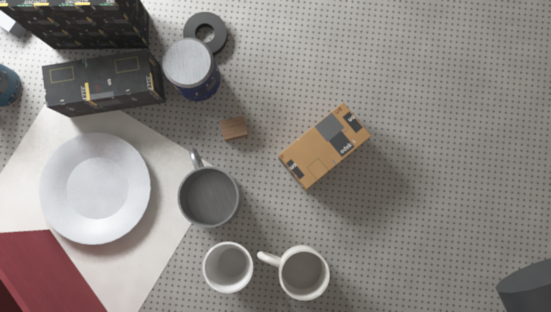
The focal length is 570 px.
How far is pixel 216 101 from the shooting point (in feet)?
3.036

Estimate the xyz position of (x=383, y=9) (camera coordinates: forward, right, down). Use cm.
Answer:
(94.0, 17.8, -24.2)

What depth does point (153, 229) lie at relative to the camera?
2.967 feet

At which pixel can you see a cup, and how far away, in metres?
(227,267), 0.894 metres

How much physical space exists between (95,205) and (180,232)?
142 millimetres

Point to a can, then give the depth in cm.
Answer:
(192, 69), 81.9 cm

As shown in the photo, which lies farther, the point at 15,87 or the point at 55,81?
the point at 15,87

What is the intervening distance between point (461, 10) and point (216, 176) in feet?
1.593

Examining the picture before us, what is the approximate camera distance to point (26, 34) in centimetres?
93.8

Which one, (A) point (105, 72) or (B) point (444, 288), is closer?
(A) point (105, 72)

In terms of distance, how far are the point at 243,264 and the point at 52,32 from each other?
1.488ft

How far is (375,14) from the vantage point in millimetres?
939

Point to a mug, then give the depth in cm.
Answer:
[208,195], 90.5 cm

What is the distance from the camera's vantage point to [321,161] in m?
0.845

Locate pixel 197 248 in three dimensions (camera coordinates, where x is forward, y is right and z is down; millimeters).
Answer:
(902, -123, 146)

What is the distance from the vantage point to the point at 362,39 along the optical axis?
3.067 feet

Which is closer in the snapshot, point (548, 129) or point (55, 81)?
point (55, 81)

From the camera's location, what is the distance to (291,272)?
89.3 cm

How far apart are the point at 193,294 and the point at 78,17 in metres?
0.445

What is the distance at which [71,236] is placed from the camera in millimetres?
884
